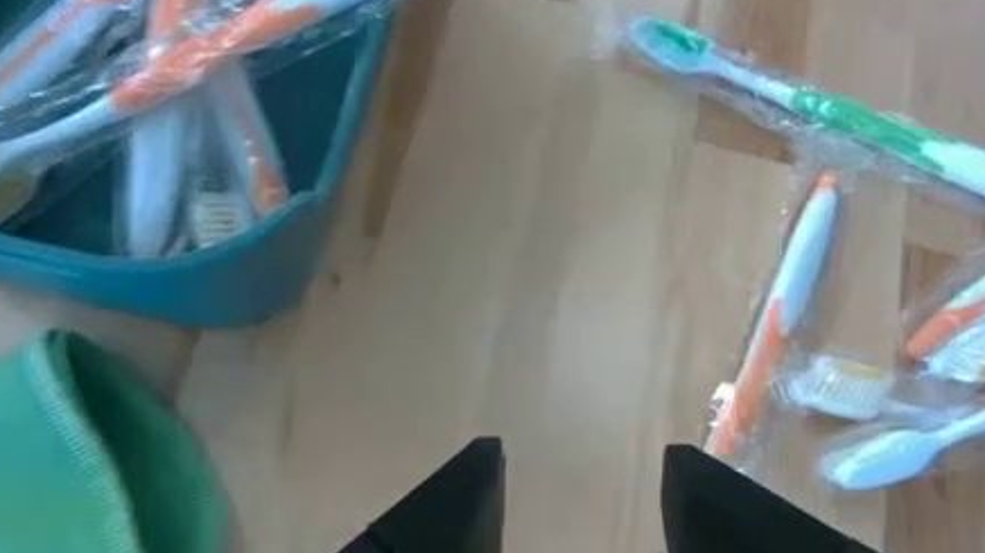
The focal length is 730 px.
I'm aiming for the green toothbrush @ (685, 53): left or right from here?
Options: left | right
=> right
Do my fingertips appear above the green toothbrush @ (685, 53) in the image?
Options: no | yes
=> no
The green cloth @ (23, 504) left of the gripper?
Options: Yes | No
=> Yes
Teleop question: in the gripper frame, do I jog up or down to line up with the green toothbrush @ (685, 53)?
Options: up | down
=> up
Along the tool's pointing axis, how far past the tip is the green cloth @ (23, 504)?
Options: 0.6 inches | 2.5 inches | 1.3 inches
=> 2.5 inches
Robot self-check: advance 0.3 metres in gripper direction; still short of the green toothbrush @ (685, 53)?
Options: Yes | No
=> No
